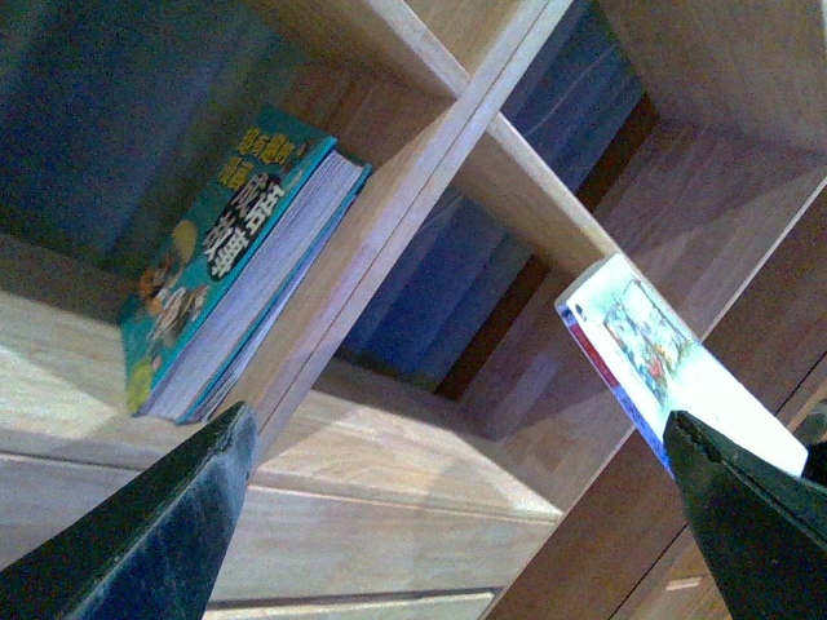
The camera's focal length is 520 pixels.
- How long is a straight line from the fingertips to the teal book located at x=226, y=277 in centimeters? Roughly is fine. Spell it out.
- thirty centimetres
